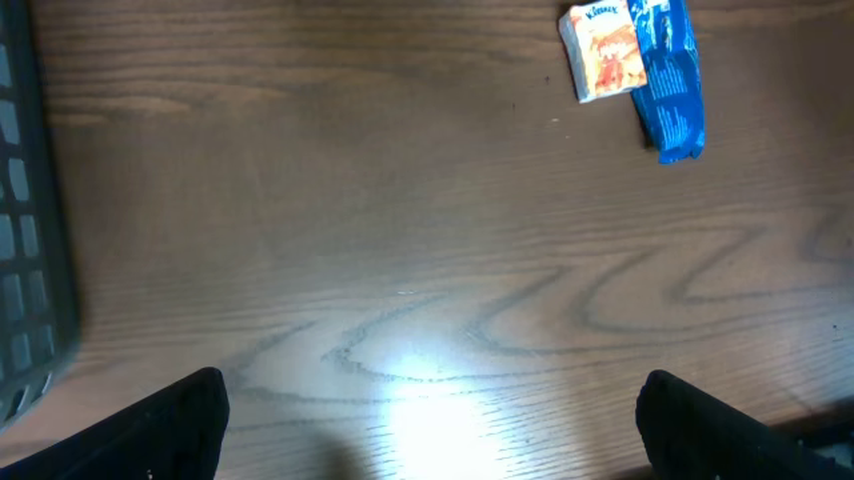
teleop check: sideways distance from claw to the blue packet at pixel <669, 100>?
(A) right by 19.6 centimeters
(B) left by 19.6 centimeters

A

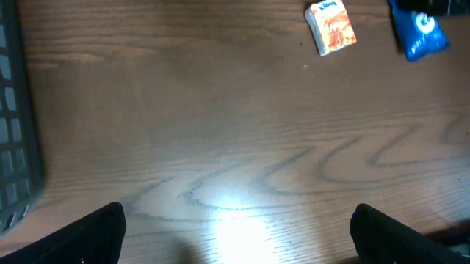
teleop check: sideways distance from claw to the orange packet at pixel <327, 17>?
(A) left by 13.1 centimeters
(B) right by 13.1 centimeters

B

